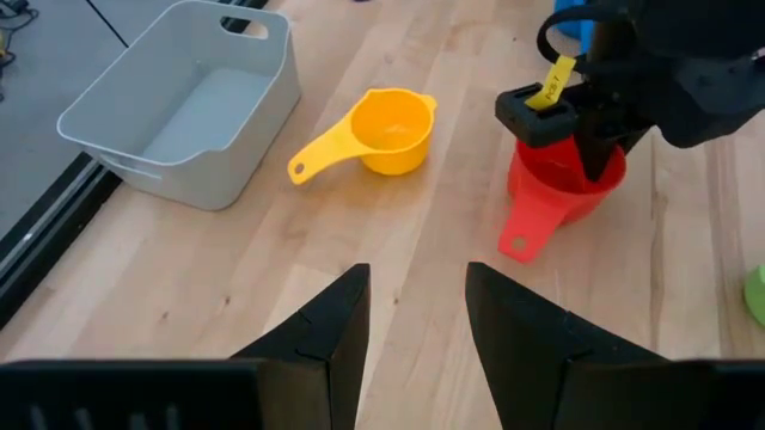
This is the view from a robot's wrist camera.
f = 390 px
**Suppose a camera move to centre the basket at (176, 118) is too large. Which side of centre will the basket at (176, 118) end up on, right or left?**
Right.

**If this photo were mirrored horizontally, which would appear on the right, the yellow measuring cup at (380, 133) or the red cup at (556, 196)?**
The yellow measuring cup.

